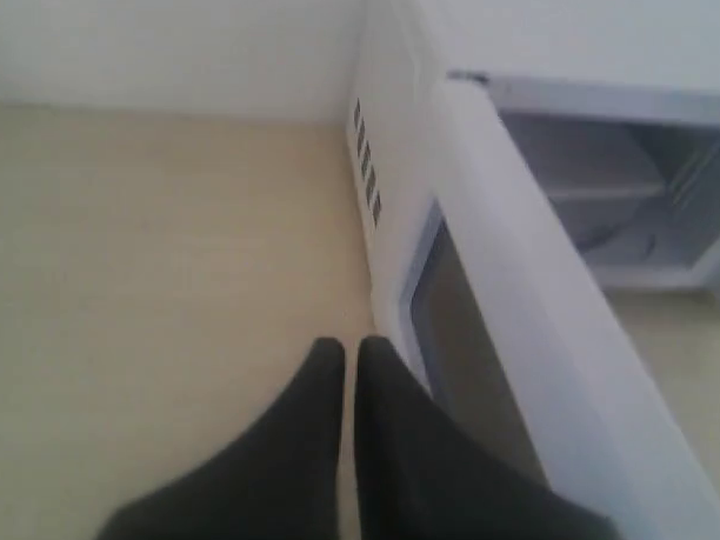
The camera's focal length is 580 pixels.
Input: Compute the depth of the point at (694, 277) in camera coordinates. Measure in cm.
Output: About 54.5 cm
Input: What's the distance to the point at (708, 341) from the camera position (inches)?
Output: About 23.0 in
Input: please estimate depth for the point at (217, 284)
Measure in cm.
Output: About 54.1 cm
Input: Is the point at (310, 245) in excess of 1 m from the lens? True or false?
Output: False
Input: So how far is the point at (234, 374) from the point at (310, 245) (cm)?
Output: About 16.6 cm
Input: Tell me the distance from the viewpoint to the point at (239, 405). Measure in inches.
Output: About 18.2 in
